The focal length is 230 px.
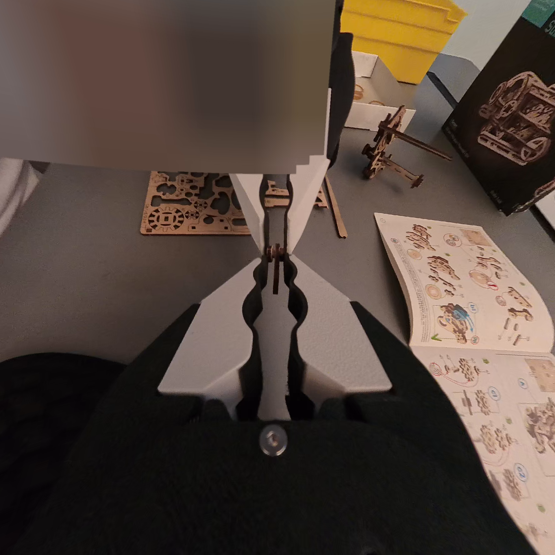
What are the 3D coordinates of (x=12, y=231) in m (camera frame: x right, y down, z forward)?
(-0.214, -0.037, 0.188)

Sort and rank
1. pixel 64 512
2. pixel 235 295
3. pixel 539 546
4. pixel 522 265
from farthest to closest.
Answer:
1. pixel 522 265
2. pixel 539 546
3. pixel 235 295
4. pixel 64 512

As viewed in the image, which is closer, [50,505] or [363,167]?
[50,505]

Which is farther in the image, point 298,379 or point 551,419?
point 551,419

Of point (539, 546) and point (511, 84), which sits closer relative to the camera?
point (539, 546)

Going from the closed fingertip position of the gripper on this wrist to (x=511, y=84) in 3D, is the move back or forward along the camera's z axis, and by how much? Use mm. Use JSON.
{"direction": "forward", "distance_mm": 136}

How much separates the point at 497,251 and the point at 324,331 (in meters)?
0.293

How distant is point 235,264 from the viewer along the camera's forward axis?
207mm

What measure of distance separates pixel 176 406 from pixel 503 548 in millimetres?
69

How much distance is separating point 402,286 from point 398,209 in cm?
11.6

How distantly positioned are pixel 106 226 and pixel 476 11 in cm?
352.4

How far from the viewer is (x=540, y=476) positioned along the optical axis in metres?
0.162

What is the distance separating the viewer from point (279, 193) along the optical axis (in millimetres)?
253

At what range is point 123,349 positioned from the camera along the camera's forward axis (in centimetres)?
16.0

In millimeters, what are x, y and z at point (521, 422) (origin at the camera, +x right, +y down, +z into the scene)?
(186, 110, 178)

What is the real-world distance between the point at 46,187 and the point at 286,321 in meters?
0.250

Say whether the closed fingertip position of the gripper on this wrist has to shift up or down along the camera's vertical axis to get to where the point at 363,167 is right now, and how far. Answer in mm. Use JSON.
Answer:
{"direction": "up", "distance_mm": 120}

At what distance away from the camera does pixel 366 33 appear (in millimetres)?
393

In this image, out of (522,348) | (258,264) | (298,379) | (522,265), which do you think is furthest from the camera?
(522,265)

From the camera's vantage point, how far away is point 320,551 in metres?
0.037

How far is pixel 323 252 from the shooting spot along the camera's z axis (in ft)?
0.751

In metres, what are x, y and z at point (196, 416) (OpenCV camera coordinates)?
(-0.021, 0.037, 0.061)

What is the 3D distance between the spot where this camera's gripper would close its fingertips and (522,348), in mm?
241

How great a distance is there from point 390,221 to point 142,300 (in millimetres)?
260

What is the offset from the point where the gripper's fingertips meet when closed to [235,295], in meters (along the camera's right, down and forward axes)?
(-0.016, 0.021, -0.054)

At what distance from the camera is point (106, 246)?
19.5 cm

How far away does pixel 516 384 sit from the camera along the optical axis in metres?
0.191
